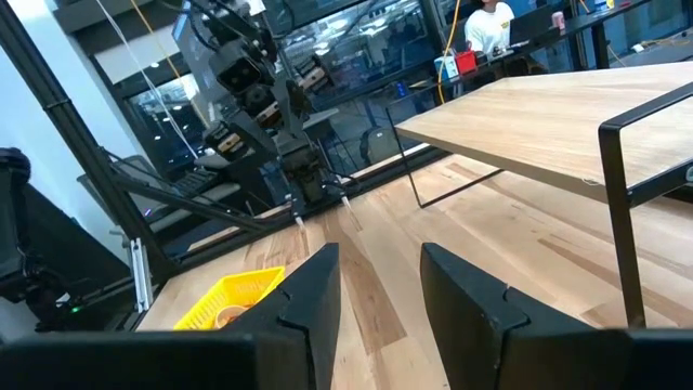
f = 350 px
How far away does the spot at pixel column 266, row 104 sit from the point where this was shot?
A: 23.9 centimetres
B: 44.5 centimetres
B: 44.5 centimetres
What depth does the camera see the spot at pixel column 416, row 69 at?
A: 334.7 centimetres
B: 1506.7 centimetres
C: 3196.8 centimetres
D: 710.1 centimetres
A: 334.7 centimetres
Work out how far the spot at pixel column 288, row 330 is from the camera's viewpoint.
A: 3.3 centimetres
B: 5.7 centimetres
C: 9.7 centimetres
B: 5.7 centimetres
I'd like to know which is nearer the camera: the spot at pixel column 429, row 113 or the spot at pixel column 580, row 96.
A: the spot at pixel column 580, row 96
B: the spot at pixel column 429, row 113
A: the spot at pixel column 580, row 96
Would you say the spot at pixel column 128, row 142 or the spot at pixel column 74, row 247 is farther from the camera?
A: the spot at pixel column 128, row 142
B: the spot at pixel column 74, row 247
A: the spot at pixel column 128, row 142
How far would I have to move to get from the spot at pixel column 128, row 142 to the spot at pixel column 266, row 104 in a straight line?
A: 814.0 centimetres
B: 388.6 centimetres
B: 388.6 centimetres
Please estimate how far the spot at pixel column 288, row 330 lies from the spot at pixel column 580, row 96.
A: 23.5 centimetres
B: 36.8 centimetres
B: 36.8 centimetres
